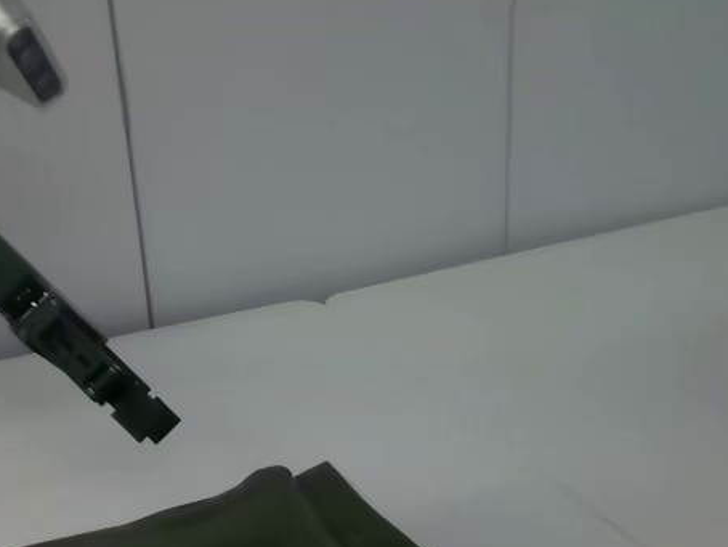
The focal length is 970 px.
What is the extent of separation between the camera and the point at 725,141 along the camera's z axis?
110.9 cm

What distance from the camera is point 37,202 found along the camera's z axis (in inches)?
32.13

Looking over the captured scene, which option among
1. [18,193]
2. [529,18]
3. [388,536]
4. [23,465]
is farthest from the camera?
[529,18]

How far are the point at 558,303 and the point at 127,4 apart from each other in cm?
45.7

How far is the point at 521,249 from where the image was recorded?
105.4 centimetres

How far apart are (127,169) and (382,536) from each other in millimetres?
427

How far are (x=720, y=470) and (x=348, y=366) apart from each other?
0.291m

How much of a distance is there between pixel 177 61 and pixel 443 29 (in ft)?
0.834

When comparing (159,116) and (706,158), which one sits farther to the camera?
(706,158)

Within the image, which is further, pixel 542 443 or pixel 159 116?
pixel 159 116

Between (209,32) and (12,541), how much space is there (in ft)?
1.482

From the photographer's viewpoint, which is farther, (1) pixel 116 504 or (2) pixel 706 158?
(2) pixel 706 158

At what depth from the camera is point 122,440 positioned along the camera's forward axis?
2.236 feet

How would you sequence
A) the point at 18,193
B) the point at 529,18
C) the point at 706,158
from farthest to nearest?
the point at 706,158 > the point at 529,18 > the point at 18,193

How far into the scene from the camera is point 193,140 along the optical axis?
856 millimetres

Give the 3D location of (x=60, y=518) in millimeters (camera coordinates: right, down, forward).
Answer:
(-187, 151, 593)

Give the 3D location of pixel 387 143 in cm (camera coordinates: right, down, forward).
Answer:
(2.2, -12.5, 93.8)

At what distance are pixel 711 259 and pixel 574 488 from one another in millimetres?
459

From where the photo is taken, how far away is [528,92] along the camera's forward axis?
98.0 cm

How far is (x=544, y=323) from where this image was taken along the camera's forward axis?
85.2 cm

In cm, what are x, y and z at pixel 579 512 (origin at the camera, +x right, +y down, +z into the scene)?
(12.8, 14.2, 58.3)

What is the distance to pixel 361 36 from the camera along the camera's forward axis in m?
0.888

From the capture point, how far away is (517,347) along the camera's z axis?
808 mm
